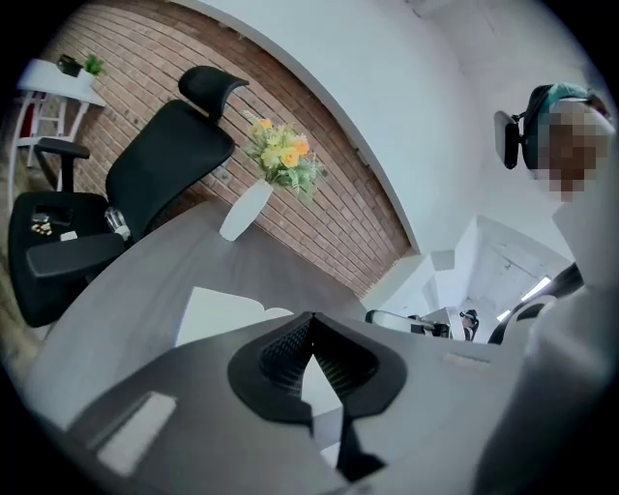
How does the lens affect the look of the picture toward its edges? Curved fisheye distortion with dark corners
If you measured straight from the white vase seen at [244, 211] to the brick wall seen at [319, 213] with a ruler, what would you get? In cm, please. 47.9 cm
How much distance separates the camera from pixel [312, 294]? In cm, please. 56.5 cm
Which is more close to camera, the brick wall seen at [319, 213] or the white vase seen at [244, 211]? the white vase
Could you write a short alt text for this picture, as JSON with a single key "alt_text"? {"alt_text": "Fisheye view of a grey table with a vase of flowers and an open book, beside a black office chair"}
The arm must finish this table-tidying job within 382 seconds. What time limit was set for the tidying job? 382 seconds
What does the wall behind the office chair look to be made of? Reddish-brown brick
